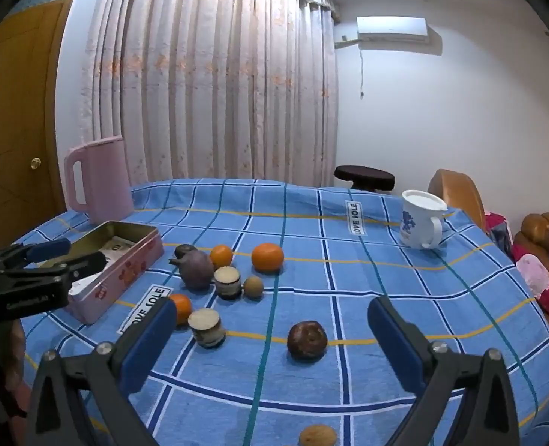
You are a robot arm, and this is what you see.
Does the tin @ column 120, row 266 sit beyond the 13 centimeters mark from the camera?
Yes.

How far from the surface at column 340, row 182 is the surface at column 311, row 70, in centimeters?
134.5 centimeters or so.

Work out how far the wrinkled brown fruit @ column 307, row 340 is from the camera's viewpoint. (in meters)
It's 0.190 meters away.

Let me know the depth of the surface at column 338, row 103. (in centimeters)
It's 236.8 centimeters away.

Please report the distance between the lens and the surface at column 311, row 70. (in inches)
Approximately 74.4 inches.

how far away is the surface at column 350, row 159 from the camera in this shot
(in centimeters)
Maybe 256.0 centimeters.

